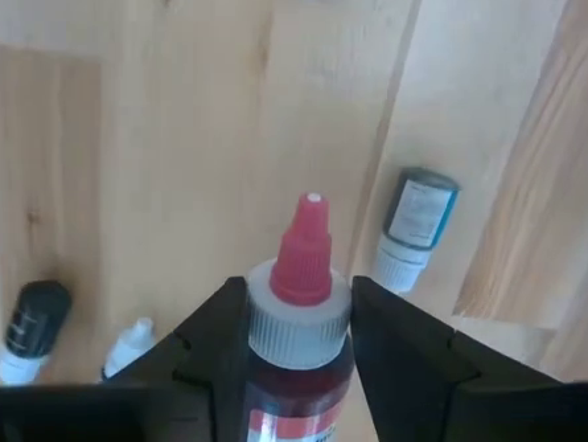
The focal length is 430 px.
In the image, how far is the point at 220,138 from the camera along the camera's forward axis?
0.144m

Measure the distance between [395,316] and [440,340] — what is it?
0.037 ft

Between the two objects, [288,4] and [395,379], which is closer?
[395,379]

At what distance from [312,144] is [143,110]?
5.8cm

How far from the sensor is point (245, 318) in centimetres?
8.5

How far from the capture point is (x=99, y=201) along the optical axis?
149 mm

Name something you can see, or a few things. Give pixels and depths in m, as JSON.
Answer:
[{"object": "grey cap collar", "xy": [295, 326], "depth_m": 0.091}]

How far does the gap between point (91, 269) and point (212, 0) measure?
0.105 metres

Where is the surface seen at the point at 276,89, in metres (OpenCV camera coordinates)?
(-0.006, -0.043, 0.140)

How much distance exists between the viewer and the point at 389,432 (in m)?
0.082

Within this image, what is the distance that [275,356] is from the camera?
0.307 feet

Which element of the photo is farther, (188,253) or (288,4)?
(188,253)

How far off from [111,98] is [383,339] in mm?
114

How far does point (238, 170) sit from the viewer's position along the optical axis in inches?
5.85

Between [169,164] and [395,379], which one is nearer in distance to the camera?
[395,379]

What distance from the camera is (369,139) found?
5.82 inches

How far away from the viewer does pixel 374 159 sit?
5.92 inches

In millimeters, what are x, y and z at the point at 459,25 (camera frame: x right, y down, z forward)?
(51, -61, 137)
